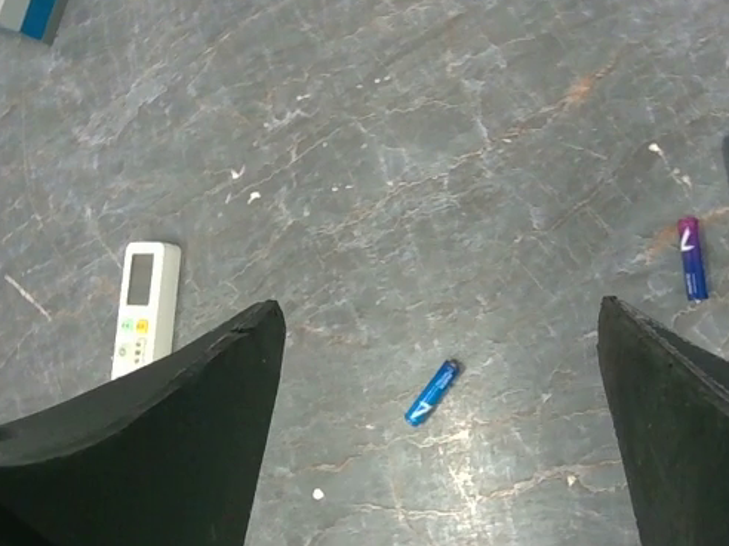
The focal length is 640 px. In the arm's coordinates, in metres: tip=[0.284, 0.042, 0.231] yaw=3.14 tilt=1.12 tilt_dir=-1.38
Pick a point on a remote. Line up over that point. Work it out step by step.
Remote: pixel (153, 259)
Spot straight below the gripper: (592, 344)
Offset right in the image ≈ -0.298 m
Offset up in the image ≈ 0.065 m
Image right, in the arm's axes = (cos(yaw), sin(yaw)) = (cos(3.14), sin(3.14)) = (-1.000, 0.002)
Image up, in the arm's axes = (-sin(yaw), cos(yaw)) = (-0.002, -1.000)
Move = offset right × image right + offset up × image up = -0.298 × (-1.000, 0.002) + 0.065 × (-0.002, -1.000) = (0.298, -0.066) m
New position = tip + move = (0.284, 0.042) + (0.298, -0.066) = (0.582, -0.024) m
Length of the move = √(0.298² + (-0.066)²) = 0.305 m
Lined up already (within 0.02 m)? 0.305 ≥ 0.02, so no
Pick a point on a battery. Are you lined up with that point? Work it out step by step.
Battery: pixel (431, 394)
Spot straight below the gripper: (592, 344)
Offset right in the image ≈ -0.092 m
Offset up in the image ≈ -0.026 m
Image right, in the arm's axes = (cos(yaw), sin(yaw)) = (cos(3.14), sin(3.14)) = (-1.000, 0.002)
Image up, in the arm's axes = (-sin(yaw), cos(yaw)) = (-0.002, -1.000)
Move = offset right × image right + offset up × image up = -0.092 × (-1.000, 0.002) + (-0.026) × (-0.002, -1.000) = (0.092, 0.026) m
New position = tip + move = (0.284, 0.042) + (0.092, 0.026) = (0.376, 0.068) m
Length of the move = √(0.092² + 0.026²) = 0.096 m
Lined up (within 0.02 m)? 0.096 ≥ 0.02, so no
